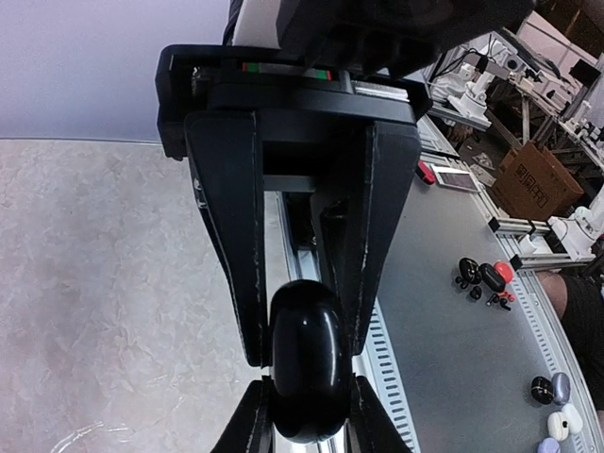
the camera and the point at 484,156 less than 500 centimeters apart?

Yes.

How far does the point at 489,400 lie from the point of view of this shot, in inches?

About 15.9 inches.

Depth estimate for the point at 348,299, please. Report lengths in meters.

About 0.112 meters.

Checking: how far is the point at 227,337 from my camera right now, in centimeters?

About 38.2 centimeters.

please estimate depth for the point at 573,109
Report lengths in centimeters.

About 260.2 centimeters.

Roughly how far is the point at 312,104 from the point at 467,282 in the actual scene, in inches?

About 21.9 inches.

